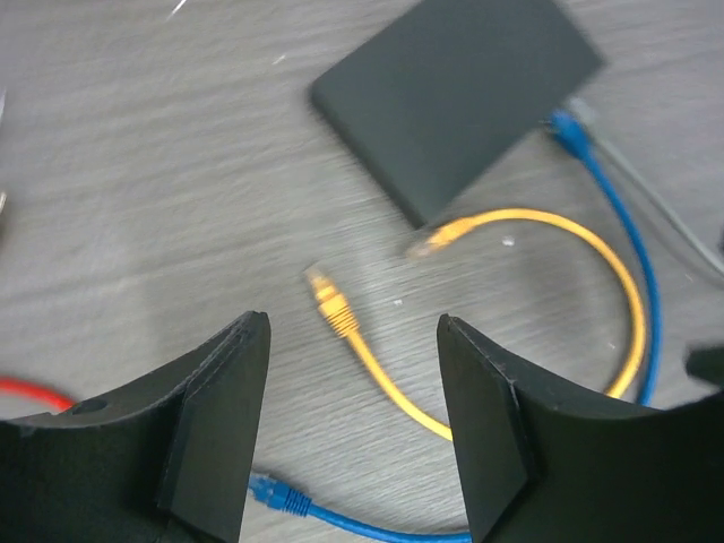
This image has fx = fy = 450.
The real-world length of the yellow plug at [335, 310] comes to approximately 4 centimeters.
